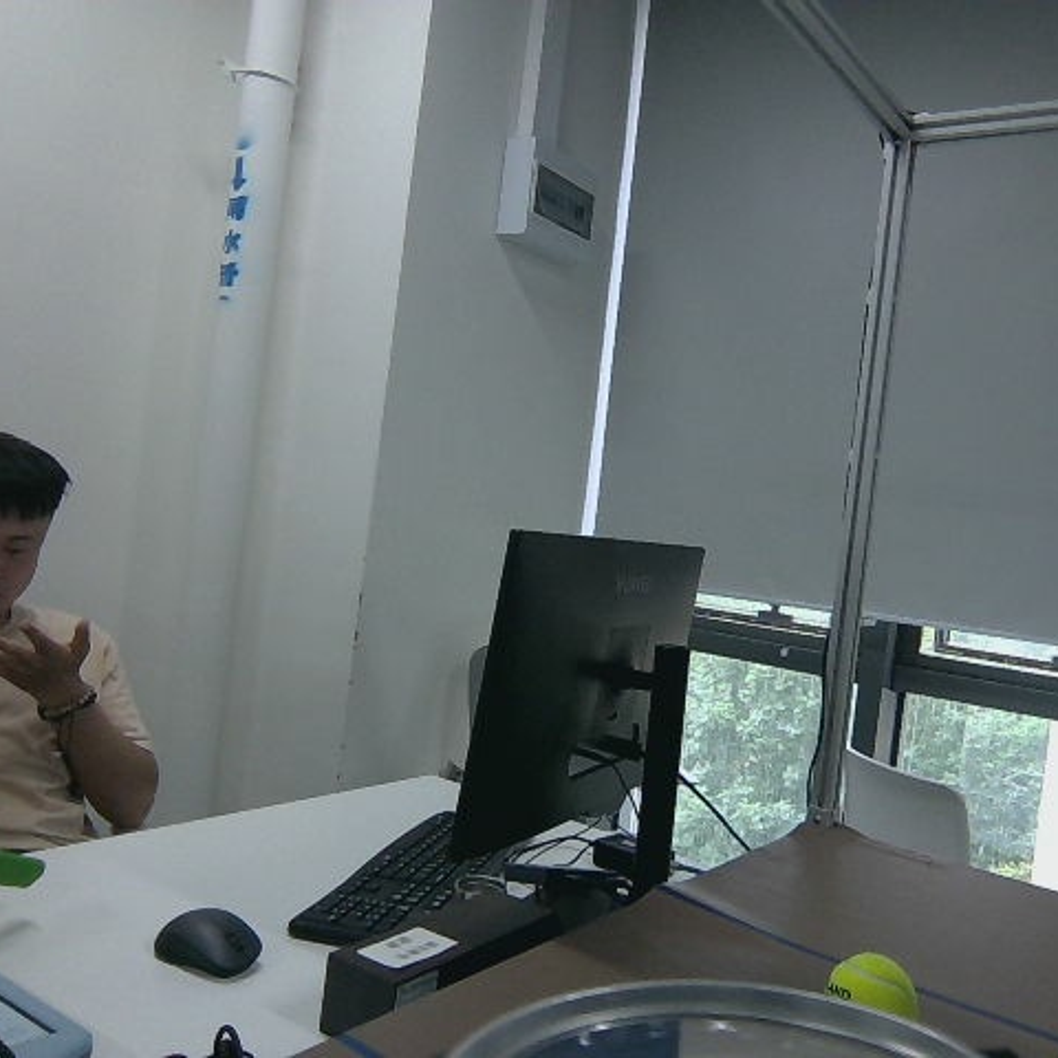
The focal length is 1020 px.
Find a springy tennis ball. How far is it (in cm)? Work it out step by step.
Pixel: (865, 979)
Edges: (834, 967), (916, 993)
Span in the image = √((916 − 834)² + (993 − 967)²) = 86 px
Physical span ≈ 6.0 cm
Depth = focal length × physical span ÷ span in the image = 1020 × 6.0 ÷ 86 = 71.2 cm
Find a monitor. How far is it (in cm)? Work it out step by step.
Pixel: (591, 607)
Edges: (561, 822), (595, 537)
Span in the image = √((595 − 561)² + (822 − 537)²) = 287 px
Physical span ≈ 31.2 cm
Depth = focal length × physical span ÷ span in the image = 1020 × 31.2 ÷ 287 = 110.9 cm
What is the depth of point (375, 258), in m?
2.304
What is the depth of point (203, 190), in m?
2.464
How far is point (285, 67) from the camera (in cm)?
238.7
